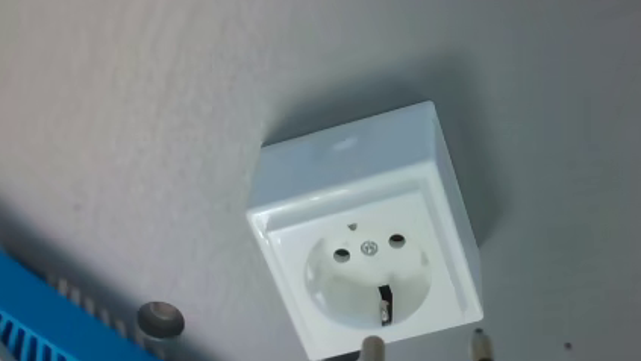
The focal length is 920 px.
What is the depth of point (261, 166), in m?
0.304
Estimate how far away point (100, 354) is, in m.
0.333
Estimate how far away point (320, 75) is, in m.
0.305
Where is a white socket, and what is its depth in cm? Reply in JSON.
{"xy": [356, 214], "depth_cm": 27.7}
